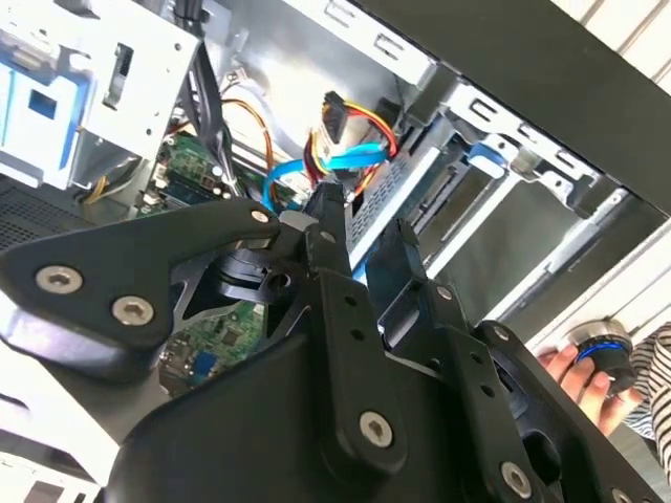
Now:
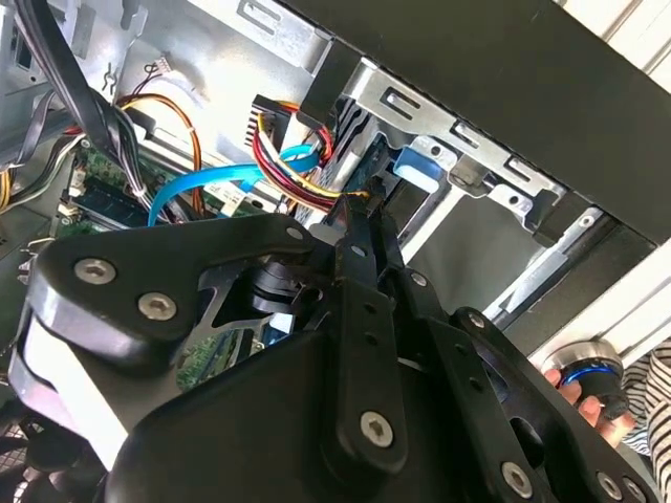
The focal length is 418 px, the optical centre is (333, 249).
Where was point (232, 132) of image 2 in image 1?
[296, 132]
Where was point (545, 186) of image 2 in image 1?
[585, 171]
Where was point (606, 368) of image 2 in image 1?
[617, 344]
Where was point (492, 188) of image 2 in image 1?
[539, 175]
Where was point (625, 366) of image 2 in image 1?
[634, 343]
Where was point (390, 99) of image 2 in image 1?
[475, 106]
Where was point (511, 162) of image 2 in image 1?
[560, 154]
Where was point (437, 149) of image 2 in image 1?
[503, 144]
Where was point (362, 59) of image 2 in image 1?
[457, 77]
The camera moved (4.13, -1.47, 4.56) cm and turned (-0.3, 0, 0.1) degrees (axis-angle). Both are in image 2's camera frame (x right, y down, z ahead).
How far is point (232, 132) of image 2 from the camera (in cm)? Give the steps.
Same point in image 1: (296, 132)
Lens distortion: small
Corrected for the turn = (296, 132) rotated by (0.3, 0, -0.1) degrees = (296, 130)
Shift in x = 296 − 232 = 64 px
Pixels from centre = 296 − 333 = -37 px
Depth = (focal length × move right − pixels from centre × move ahead) ÷ shift = (418 × 4.13 − (-37) × 4.56) ÷ 64 = (1726.34 − (-168.72)) ÷ 64 = 1895.06 ÷ 64 = 29.6 cm
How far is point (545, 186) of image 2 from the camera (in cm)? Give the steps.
Same point in image 1: (585, 171)
Lens distortion: small
Corrected for the turn = (585, 171) rotated by (0.3, 0, -0.1) degrees = (585, 168)
Shift in x = 585 − 545 = 40 px
Pixels from centre = 585 − 333 = 252 px
Depth = (focal length × move right − pixels from centre × move ahead) ÷ shift = (418 × 4.13 − 252 × 4.56) ÷ 40 = (1726.34 − 1149.12) ÷ 40 = 577.22 ÷ 40 = 14.4 cm
